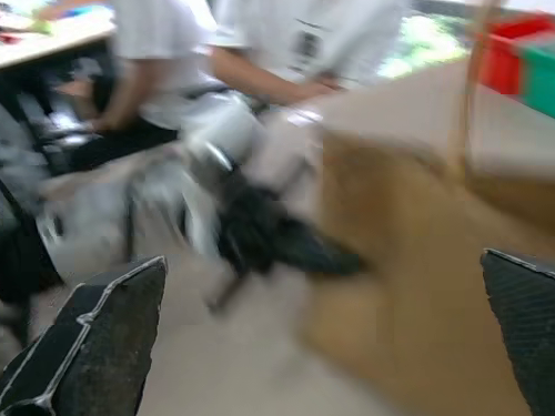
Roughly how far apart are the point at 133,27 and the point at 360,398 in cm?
99.5

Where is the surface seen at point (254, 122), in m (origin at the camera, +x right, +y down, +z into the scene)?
(-0.016, -0.062, 0.319)

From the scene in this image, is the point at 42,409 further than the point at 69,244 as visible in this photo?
No

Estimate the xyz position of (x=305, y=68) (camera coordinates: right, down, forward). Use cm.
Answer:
(6.1, -30.1, 94.7)

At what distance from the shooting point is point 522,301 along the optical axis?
8.5cm

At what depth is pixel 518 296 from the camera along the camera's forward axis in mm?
86

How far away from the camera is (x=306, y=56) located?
938 millimetres

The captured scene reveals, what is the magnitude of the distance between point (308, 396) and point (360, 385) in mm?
33

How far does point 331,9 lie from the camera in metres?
0.893

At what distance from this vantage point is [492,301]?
0.330 ft

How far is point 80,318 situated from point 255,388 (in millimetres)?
235

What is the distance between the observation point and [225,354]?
303 millimetres

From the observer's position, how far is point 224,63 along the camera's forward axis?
3.146ft

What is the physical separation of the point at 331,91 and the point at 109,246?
27.27 inches

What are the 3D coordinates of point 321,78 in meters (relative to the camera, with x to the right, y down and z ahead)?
(0.095, -0.280, 0.950)

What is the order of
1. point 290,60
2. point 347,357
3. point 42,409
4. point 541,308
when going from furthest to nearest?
point 290,60, point 347,357, point 541,308, point 42,409

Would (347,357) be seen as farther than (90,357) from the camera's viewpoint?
Yes

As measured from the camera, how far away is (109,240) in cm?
37.0

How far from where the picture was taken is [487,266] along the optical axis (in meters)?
0.099

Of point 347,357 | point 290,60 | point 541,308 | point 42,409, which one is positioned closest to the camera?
point 42,409

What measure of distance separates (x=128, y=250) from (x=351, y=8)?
73.5 cm

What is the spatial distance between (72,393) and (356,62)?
3.094ft
